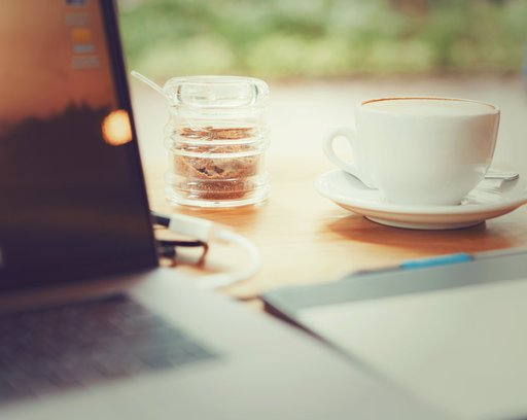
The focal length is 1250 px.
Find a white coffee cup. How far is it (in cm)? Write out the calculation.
Pixel: (420, 146)
Opposite edges: (325, 150), (494, 144)
Apparent span = sqrt((494 - 325)**2 + (150 - 144)**2) = 169 px
True span ~ 11.4 cm
Distance = focal length * true span / apparent span = 1250 * 11.4 / 169 = 84.3 cm
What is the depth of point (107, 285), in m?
0.703
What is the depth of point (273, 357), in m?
0.617
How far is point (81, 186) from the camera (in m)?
0.734
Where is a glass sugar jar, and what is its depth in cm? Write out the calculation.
Pixel: (216, 141)
Opposite edges: (216, 76), (216, 206)
Apparent span = 206 - 76 = 130 px
True span ~ 9.6 cm
Distance = focal length * true span / apparent span = 1250 * 9.6 / 130 = 92.3 cm
